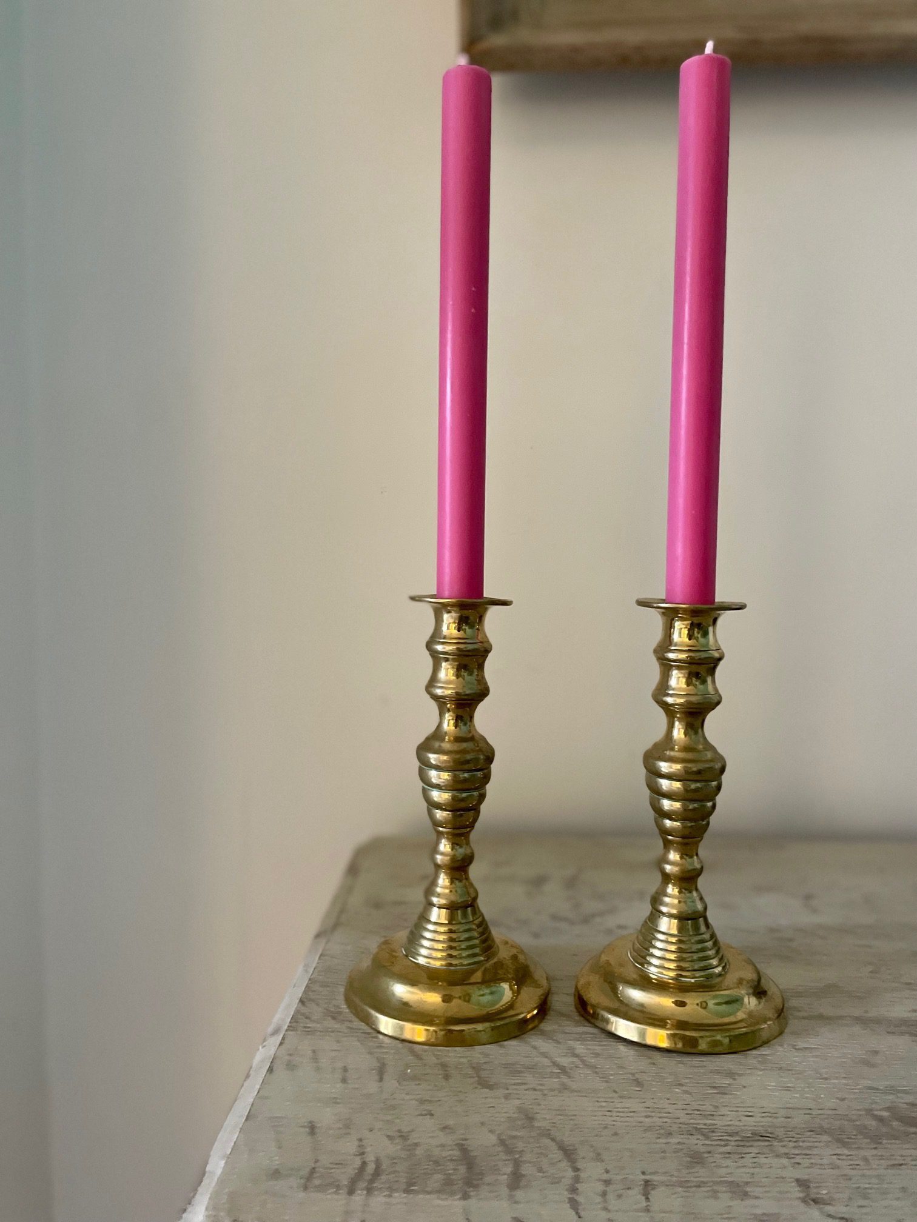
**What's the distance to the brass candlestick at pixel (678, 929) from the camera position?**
Somewhere near 48.2 centimetres.

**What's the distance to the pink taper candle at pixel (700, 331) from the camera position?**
Somewhere near 47.0 centimetres.

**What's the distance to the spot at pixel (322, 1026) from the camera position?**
Somewhere near 48.3 centimetres.

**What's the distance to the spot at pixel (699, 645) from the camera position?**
Somewhere near 47.0 centimetres.

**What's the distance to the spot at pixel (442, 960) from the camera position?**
Somewhere near 48.8 centimetres.

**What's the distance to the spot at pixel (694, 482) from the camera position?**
Somewhere near 47.5 centimetres.

